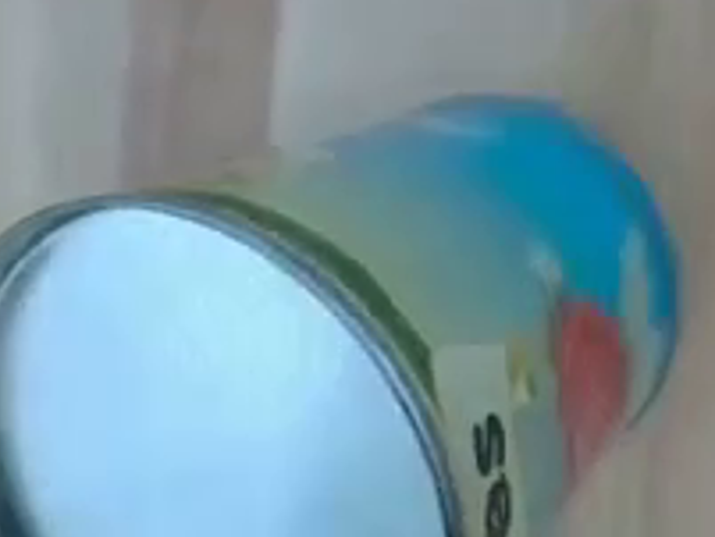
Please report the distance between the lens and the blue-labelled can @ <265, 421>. 4.5 inches
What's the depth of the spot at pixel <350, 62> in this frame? 8.4 inches
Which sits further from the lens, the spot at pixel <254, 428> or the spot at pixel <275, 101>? the spot at pixel <275, 101>
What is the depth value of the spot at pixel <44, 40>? 8.6 inches
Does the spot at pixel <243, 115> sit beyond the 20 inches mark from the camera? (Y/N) N
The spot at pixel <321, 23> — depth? 8.4 inches
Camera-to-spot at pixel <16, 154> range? 8.7 inches
